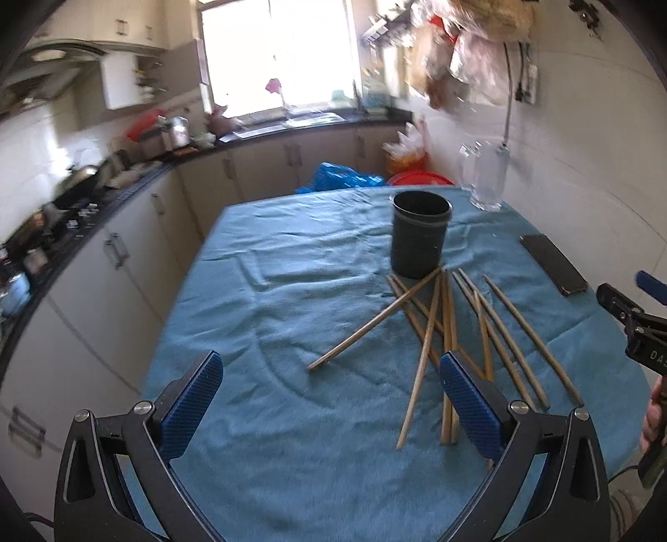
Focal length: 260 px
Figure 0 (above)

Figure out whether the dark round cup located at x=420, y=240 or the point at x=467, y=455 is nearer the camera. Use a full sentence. Comparing the point at x=467, y=455 and the dark round cup located at x=420, y=240, the smaller distance from the camera belongs to the point at x=467, y=455.
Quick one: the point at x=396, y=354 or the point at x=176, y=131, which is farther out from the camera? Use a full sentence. Of the two, the point at x=176, y=131 and the point at x=396, y=354, the farther is the point at x=176, y=131.
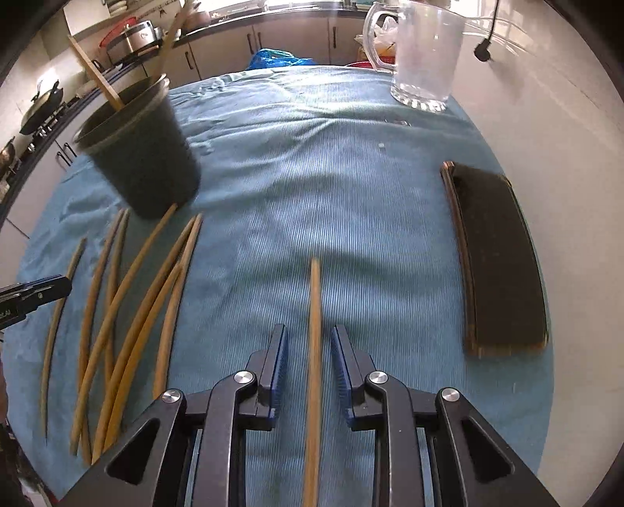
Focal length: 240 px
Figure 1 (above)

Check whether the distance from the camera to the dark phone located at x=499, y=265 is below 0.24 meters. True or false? true
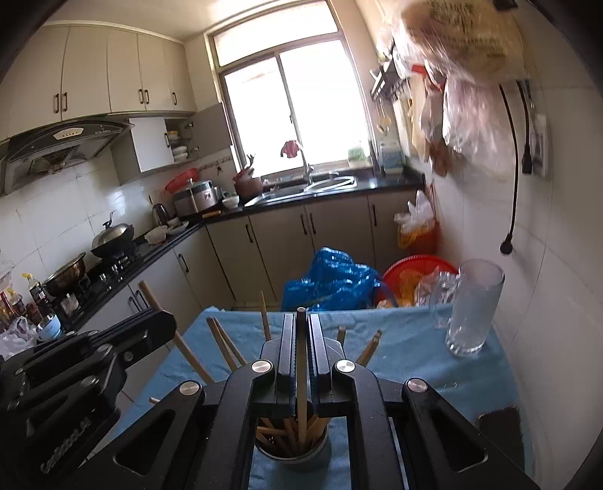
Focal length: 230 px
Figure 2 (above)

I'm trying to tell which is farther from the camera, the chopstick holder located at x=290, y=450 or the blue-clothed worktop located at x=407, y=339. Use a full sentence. Of the chopstick holder located at x=290, y=450 and the blue-clothed worktop located at x=407, y=339, the one farther from the camera is the blue-clothed worktop.
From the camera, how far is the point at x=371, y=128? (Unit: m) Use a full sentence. The distance between the lens and the point at x=371, y=128 is 1.430 meters.
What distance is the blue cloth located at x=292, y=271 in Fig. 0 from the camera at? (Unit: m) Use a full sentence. Along the camera's viewing axis, the blue cloth located at x=292, y=271 in Fig. 0 is 0.378 meters out.
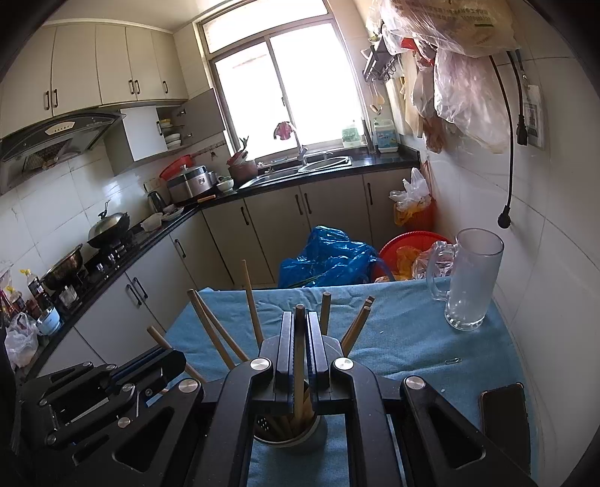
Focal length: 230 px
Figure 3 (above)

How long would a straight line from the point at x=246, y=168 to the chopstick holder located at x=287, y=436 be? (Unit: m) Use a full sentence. The segment joining the point at x=246, y=168 and the chopstick holder located at x=287, y=436 has a length of 1.744 meters.
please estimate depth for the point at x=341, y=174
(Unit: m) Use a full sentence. Seen from the camera, the point at x=341, y=174 lies at a depth of 1.191 meters.
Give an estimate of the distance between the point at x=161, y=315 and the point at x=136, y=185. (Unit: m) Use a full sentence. Measured point to point, the point at x=161, y=315 and the point at x=136, y=185 are 1.119 meters apart.
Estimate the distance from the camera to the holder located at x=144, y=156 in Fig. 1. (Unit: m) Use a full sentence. Seen from the camera, the holder located at x=144, y=156 in Fig. 1 lies at a depth of 0.120 meters.
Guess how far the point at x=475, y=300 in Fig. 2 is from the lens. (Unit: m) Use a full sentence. The z-distance from the camera to the point at x=475, y=300 in Fig. 2 is 0.259 meters.
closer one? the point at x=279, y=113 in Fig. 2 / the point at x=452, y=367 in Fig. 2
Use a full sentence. Looking at the point at x=279, y=113 in Fig. 2 and the point at x=452, y=367 in Fig. 2, what sits nearer the lens is the point at x=452, y=367 in Fig. 2.
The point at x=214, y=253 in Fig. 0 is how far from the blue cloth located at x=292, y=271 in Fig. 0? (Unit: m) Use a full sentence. The actual distance between the blue cloth located at x=292, y=271 in Fig. 0 and the point at x=214, y=253 in Fig. 0 is close to 0.172 meters.
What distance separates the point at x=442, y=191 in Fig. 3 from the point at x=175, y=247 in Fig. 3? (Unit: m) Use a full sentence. distance from the point at x=442, y=191 in Fig. 3 to the point at x=175, y=247 in Fig. 3 is roughly 1.436 meters
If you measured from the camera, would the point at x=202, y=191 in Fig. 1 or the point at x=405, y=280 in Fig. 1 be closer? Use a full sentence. Depth-wise, of the point at x=202, y=191 in Fig. 1 and the point at x=405, y=280 in Fig. 1, the nearer is the point at x=405, y=280 in Fig. 1.
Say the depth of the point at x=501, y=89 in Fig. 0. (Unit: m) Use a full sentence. The camera sees the point at x=501, y=89 in Fig. 0 at a depth of 0.461 meters.
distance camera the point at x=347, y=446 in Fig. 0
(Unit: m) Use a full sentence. The range from the camera to the point at x=347, y=446 in Fig. 0 is 0.189 meters.
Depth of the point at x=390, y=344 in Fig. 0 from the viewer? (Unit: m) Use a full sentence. The camera is separated from the point at x=390, y=344 in Fig. 0 by 0.269 meters.
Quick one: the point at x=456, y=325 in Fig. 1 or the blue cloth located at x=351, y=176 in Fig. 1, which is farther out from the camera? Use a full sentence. Of the blue cloth located at x=351, y=176 in Fig. 1 and the point at x=456, y=325 in Fig. 1, the one with the larger depth is the blue cloth located at x=351, y=176 in Fig. 1.
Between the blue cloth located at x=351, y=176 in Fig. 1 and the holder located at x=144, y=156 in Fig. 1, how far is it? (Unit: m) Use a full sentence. The holder located at x=144, y=156 in Fig. 1 and the blue cloth located at x=351, y=176 in Fig. 1 sit about 0.153 meters from each other.
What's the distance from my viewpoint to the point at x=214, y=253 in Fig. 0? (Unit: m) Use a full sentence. The depth at the point at x=214, y=253 in Fig. 0 is 0.435 meters.
